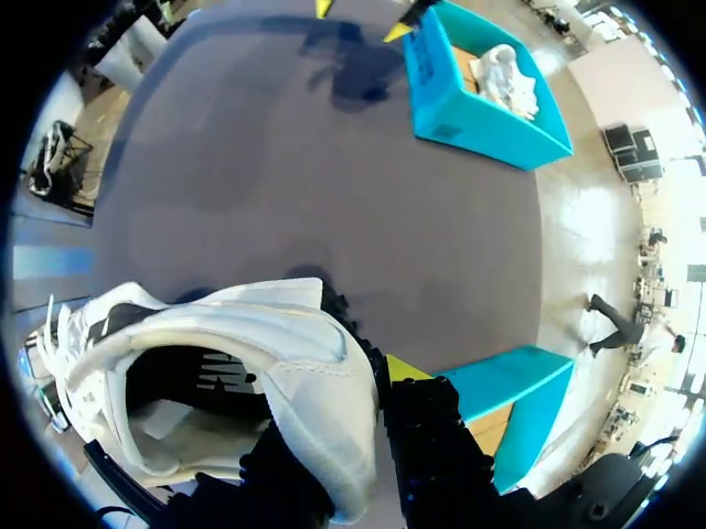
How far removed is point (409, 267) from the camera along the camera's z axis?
1.135 feet

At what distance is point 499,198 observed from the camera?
389mm

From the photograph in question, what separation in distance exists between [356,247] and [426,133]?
0.22 m

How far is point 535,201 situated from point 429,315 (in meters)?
0.38

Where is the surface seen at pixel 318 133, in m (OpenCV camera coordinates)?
(-0.076, -0.209, 0.303)

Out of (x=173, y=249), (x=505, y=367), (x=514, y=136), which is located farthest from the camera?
(x=505, y=367)

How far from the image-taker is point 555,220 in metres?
0.45

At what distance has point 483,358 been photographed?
394 mm

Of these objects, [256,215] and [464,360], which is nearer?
[256,215]

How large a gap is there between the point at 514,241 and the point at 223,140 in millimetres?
558

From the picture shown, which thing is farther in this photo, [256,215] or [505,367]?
[505,367]

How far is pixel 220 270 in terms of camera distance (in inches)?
10.95

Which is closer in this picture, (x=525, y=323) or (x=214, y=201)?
(x=214, y=201)

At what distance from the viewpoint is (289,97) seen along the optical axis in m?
0.29

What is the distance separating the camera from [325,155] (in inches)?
12.13

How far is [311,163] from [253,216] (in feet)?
0.37

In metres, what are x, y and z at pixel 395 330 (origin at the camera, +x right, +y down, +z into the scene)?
(0.041, 0.090, 0.344)

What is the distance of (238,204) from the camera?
281mm

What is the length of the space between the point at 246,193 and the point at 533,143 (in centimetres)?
47.7

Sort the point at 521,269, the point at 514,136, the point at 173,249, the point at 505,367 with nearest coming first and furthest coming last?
the point at 173,249 < the point at 514,136 < the point at 505,367 < the point at 521,269

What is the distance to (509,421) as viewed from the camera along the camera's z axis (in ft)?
1.39

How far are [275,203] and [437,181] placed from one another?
256 mm

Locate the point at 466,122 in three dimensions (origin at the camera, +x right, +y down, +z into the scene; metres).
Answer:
(0.147, -0.224, 0.276)
